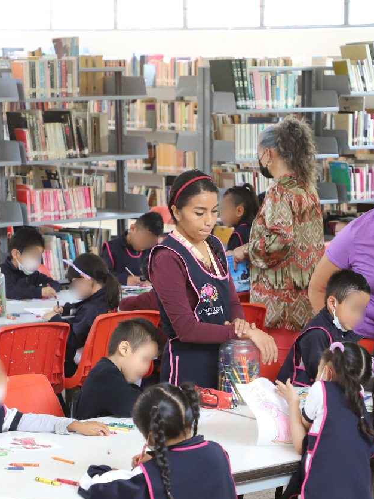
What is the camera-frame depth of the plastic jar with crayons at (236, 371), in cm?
349.8
